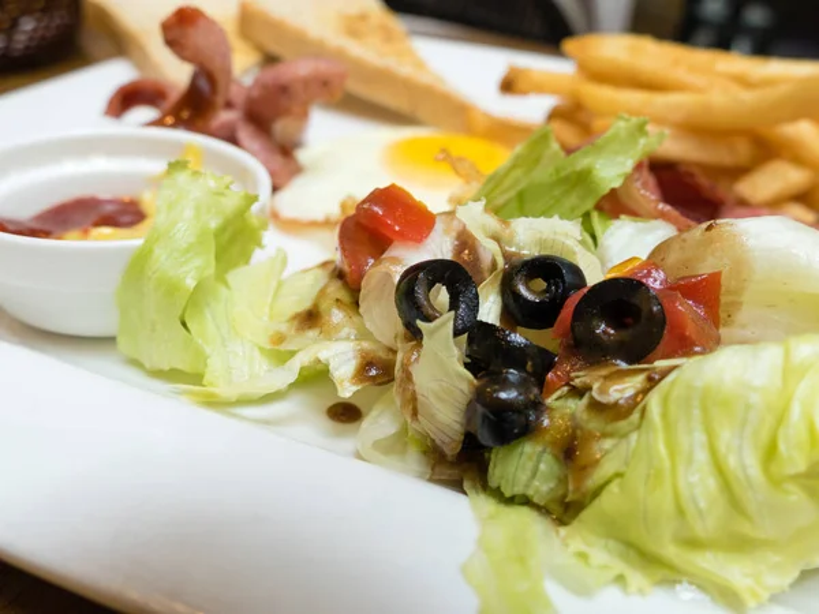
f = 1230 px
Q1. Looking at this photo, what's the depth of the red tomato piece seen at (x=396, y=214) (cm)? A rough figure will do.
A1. 27 centimetres

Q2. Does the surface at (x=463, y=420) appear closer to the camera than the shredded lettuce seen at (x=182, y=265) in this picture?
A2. Yes

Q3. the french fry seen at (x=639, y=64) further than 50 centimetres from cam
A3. No

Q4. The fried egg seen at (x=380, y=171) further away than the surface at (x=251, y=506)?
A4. Yes

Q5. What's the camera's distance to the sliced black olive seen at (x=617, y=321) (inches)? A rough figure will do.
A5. 10 inches

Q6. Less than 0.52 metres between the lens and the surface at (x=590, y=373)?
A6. Yes

